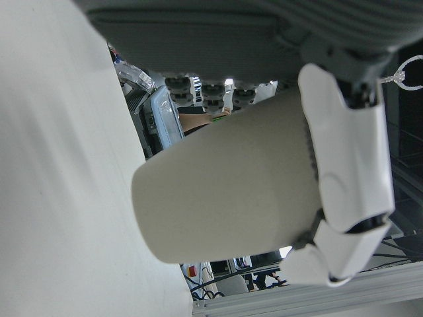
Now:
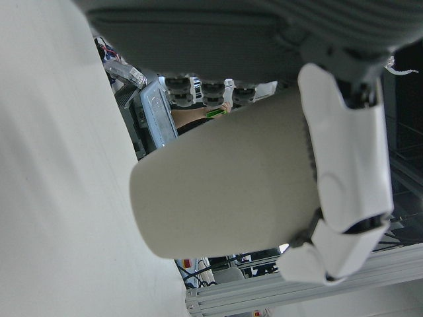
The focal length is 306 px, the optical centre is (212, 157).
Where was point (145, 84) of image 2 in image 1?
[154, 88]
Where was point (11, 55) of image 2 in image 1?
[27, 61]
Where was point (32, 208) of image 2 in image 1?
[46, 224]
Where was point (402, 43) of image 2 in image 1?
on the gripper
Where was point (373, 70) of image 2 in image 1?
on the gripper
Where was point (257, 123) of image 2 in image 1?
moved
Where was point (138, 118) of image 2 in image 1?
[147, 124]
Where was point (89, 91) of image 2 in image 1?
[102, 97]
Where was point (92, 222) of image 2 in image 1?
[105, 235]
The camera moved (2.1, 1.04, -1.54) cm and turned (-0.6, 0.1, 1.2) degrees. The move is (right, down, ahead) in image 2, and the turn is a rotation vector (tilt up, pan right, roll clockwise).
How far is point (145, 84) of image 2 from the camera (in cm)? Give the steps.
In image 1: (154, 88)
Lens distortion: small
Corrected for the turn = (154, 88) rotated by (0.6, -0.1, -1.2) degrees = (152, 86)
Shift in x = 152 - 145 = 7 px, too small to triangulate
Depth ≈ 77.1 cm
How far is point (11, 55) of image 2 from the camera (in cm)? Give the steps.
In image 1: (27, 61)
Lens distortion: small
Corrected for the turn = (27, 61) rotated by (0.6, -0.1, -1.2) degrees = (24, 61)
Shift in x = 24 - 11 = 13 px
Pixels from centre = 24 - 212 = -188 px
Depth = (focal length · move right - pixels from centre · move ahead) / shift = (306 · 2.1 - (-188) · (-1.54)) / 13 = (642.6 - 289.52) / 13 = 353.08 / 13 = 27.2 cm
